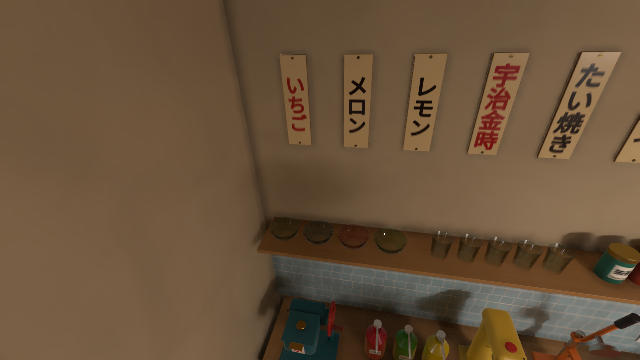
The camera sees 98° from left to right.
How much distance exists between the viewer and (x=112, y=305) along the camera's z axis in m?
0.542

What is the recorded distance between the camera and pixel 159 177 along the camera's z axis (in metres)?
0.634

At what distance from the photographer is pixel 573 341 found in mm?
1096

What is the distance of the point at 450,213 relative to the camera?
1.045m

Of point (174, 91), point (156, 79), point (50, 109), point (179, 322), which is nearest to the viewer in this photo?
point (50, 109)

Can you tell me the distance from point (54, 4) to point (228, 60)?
1.606ft

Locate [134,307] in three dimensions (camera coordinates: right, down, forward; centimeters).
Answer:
(-39.2, 27.0, 59.3)

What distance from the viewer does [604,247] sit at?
988mm

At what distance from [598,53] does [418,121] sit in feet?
1.458

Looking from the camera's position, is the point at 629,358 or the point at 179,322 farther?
the point at 629,358

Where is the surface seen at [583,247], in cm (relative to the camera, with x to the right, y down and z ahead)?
(94.4, 24.2, 100.5)

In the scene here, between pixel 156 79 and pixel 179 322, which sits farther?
pixel 179 322

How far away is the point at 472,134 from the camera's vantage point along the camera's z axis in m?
0.867

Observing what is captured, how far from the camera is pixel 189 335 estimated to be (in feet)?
2.584

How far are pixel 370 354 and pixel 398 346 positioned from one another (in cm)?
14.2

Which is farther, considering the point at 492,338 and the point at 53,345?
the point at 492,338

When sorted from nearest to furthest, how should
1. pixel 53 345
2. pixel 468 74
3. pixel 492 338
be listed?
pixel 53 345, pixel 468 74, pixel 492 338

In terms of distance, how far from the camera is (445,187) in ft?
3.255

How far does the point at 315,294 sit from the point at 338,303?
0.131 metres

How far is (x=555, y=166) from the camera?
2.869 ft

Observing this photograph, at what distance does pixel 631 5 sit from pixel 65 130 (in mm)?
1178

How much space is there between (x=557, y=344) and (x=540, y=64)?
1.274m

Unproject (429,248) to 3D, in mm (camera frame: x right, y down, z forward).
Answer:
(408, 255, 1046)
